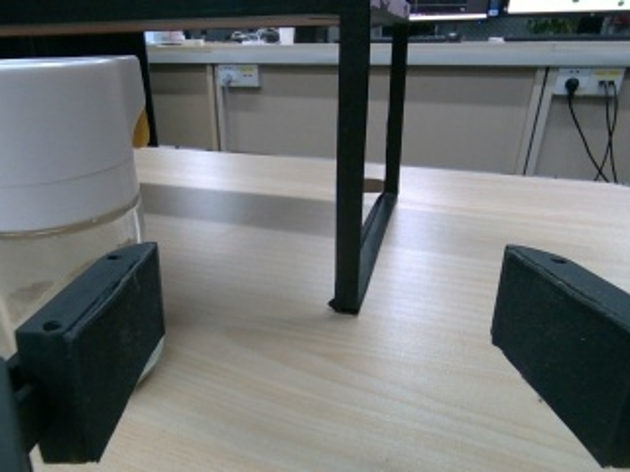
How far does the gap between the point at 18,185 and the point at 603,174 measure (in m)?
1.65

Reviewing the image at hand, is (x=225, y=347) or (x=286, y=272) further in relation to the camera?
(x=286, y=272)

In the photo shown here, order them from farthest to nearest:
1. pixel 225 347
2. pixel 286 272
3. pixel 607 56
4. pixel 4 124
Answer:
pixel 607 56 → pixel 286 272 → pixel 225 347 → pixel 4 124

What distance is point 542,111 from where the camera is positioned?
136.5cm

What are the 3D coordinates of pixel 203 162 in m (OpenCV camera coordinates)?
(-0.132, -0.087, 0.497)

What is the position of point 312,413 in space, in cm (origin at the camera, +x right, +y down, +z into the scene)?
(-0.1, 6.6, 15.7)

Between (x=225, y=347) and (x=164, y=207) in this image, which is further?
(x=164, y=207)

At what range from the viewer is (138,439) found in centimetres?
14.3

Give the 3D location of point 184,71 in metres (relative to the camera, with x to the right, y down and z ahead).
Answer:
(-0.471, -0.590, 1.504)

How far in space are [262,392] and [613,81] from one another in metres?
1.50

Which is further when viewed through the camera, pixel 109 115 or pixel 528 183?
pixel 528 183

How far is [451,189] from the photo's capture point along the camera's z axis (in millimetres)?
419

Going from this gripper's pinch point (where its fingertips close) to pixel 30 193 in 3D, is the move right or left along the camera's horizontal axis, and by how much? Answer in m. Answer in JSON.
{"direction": "left", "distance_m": 0.070}

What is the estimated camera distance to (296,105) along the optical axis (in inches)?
57.69

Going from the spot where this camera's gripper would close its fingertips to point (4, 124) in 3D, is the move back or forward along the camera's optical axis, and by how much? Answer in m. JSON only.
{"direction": "back", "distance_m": 0.023}

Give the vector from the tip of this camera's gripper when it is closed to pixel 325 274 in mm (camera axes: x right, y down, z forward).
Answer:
(5, 16, 146)

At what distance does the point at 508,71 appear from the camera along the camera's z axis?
135.1 cm

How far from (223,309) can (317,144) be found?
1341mm

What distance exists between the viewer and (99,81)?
99mm

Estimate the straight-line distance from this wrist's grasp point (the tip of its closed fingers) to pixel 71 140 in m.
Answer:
0.07

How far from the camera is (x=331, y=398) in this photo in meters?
0.17

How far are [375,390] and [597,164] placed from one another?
152.4 centimetres

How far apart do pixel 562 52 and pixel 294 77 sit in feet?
2.62

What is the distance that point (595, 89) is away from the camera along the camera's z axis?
1.30m

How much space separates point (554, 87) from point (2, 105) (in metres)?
1.52

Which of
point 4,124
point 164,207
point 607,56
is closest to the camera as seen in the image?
point 4,124

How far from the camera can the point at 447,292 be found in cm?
24.3
